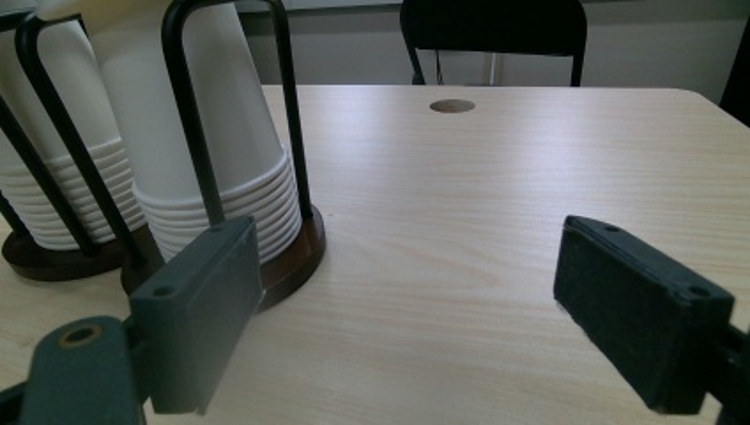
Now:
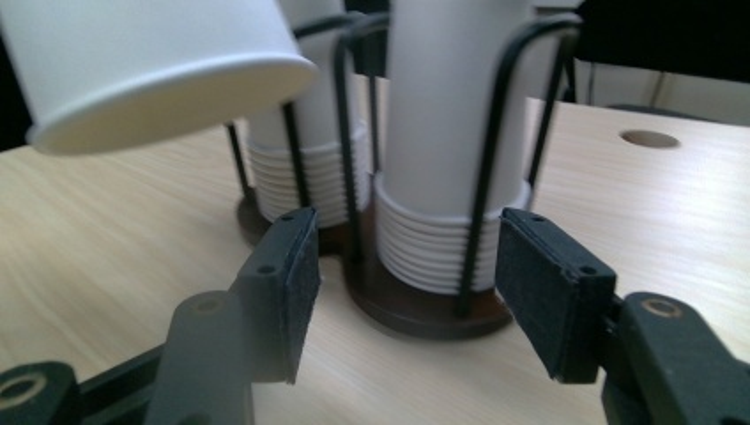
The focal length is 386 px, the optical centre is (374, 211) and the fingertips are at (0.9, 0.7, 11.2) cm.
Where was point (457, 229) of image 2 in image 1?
[205, 208]
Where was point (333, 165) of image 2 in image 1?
[79, 176]
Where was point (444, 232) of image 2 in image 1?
[194, 214]
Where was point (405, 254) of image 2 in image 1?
[171, 245]
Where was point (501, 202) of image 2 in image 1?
[248, 174]
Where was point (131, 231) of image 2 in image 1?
out of view
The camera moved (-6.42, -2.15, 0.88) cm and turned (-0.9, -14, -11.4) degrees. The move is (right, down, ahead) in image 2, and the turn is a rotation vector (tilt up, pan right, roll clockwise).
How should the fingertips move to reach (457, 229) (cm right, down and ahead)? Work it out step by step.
Same point in image 1: (205, 208)
Lens distortion: small
Corrected for the turn = (205, 208) rotated by (0.9, 14, 11.4) degrees = (312, 180)
Parallax in x = 312 - 457 = -145 px
Pixels from centre = 312 - 374 = -62 px
Depth = (focal length · move right - pixels from centre · move ahead) / parallax = (386 · (-6.42) - (-62) · 0.88) / (-145) = (-2478.12 - (-54.56)) / (-145) = -2423.56 / (-145) = 16.7 cm
Right of the camera = (x - centre x) · depth / focal length = (457 - 374) · 16.7 / 386 = 3.6 cm
Down from the camera = (y - centre y) · depth / focal length = (229 - 211) · 16.7 / 386 = 0.8 cm
Offset = (right, down, depth) - fingertips = (3.6, 0.8, 16.7) - (0.9, 0.7, 11.2) = (2.7, 0.1, 5.5) cm
If I closed now, would that point be between the fingertips? no
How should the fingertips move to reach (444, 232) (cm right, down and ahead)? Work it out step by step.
Same point in image 1: (194, 214)
Lens distortion: small
Corrected for the turn = (194, 214) rotated by (0.9, 14, 11.4) degrees = (302, 184)
Parallax in x = 302 - 444 = -142 px
Pixels from centre = 302 - 374 = -72 px
Depth = (focal length · move right - pixels from centre · move ahead) / parallax = (386 · (-6.42) - (-72) · 0.88) / (-142) = (-2478.12 - (-63.36)) / (-142) = -2414.76 / (-142) = 17.0 cm
Right of the camera = (x - centre x) · depth / focal length = (444 - 374) · 17.0 / 386 = 3.1 cm
Down from the camera = (y - centre y) · depth / focal length = (232 - 211) · 17.0 / 386 = 0.9 cm
Offset = (right, down, depth) - fingertips = (3.1, 0.9, 17.0) - (0.9, 0.7, 11.2) = (2.2, 0.2, 5.8) cm
If I closed now, would that point be between the fingertips? no
